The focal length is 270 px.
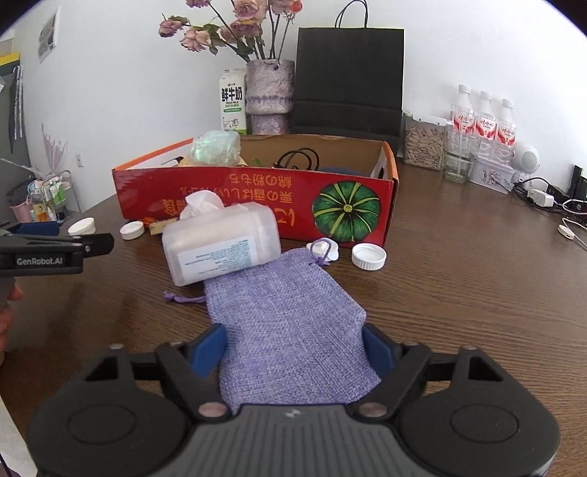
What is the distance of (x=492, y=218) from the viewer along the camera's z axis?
13.12 inches

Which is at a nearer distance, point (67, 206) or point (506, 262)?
point (506, 262)

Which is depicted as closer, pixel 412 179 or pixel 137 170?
pixel 137 170

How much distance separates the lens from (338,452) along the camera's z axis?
0.042 m

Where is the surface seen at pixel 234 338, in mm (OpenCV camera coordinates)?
(-33, 41, 146)

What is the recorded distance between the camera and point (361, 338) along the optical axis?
0.458 ft

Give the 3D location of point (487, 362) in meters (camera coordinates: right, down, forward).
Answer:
(0.064, 0.032, 0.070)

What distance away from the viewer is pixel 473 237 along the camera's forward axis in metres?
0.279

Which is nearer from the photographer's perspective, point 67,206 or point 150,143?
point 150,143

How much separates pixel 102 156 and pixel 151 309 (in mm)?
1363

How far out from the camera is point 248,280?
0.197 metres

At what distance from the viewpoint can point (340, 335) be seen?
144 millimetres

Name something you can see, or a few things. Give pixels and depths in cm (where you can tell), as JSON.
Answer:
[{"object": "red box", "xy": [257, 198]}, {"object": "tissue tub", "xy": [220, 244], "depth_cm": 18.4}, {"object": "purple pouch", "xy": [290, 323], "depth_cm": 15.5}]

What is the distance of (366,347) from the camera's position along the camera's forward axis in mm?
130

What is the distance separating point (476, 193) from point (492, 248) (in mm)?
235

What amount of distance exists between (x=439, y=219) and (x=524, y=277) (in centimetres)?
13.7

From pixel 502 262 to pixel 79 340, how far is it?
0.403m

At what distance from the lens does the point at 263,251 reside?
0.646 ft
